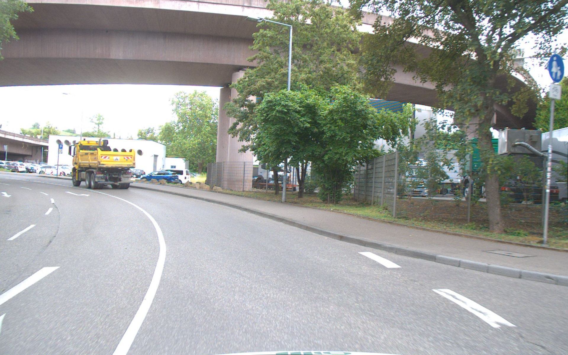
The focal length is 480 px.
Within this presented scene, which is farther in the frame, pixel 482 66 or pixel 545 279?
pixel 482 66

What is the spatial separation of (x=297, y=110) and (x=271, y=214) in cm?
537

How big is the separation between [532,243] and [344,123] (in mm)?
11281

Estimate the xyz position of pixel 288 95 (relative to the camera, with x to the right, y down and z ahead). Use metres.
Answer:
(0.01, -3.49, 21.98)

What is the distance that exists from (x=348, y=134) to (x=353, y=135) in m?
0.63

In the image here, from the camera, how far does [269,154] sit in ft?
80.9

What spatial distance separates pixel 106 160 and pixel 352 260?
88.3ft

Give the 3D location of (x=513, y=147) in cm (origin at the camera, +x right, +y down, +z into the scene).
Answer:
(993, -113, 2110)

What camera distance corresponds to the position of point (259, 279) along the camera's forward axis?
23.1ft

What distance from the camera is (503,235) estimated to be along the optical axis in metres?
11.4

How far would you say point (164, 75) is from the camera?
1533 inches

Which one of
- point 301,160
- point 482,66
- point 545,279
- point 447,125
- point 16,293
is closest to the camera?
point 16,293

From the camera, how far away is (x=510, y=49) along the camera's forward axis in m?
10.8

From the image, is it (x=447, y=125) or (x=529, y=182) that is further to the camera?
(x=529, y=182)

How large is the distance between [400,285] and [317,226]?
633cm

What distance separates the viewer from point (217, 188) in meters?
34.5

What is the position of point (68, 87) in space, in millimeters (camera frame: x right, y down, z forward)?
(-19409, -7333, 42076)

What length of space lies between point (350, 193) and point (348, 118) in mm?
5386

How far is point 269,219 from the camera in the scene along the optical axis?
628 inches

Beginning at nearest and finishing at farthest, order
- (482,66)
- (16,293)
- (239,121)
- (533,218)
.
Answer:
(16,293), (482,66), (533,218), (239,121)

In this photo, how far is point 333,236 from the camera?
11.5m

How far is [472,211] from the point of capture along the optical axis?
16.4 m

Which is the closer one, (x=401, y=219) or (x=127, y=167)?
(x=401, y=219)
